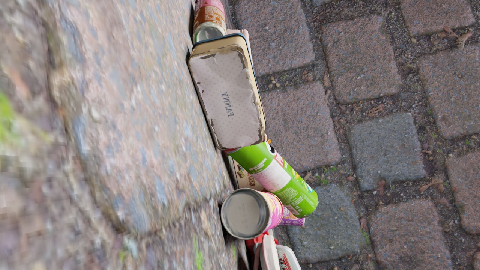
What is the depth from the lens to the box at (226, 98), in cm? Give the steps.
Edge pixels: (214, 38), (240, 147)
Real size parallel to the image plane ≈ 17.1 cm
Size in pixels = √((240 - 214)² + (147 - 38)²) = 112 px
Focal length ≈ 340 px
Depth = focal length × real size / size in pixels = 340 × 17.1 / 112 = 51.9 cm
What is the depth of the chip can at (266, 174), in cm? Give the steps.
Edge pixels: (245, 146), (314, 210)
Real size parallel to the image plane ≈ 18.5 cm
Size in pixels = √((314 - 245)² + (210 - 146)²) = 94 px
Depth = focal length × real size / size in pixels = 340 × 18.5 / 94 = 66.9 cm
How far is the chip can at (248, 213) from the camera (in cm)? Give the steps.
Edge pixels: (220, 213), (283, 213)
Real size parallel to the image plane ≈ 10.3 cm
Size in pixels = 283 - 220 = 63 px
Depth = focal length × real size / size in pixels = 340 × 10.3 / 63 = 55.6 cm
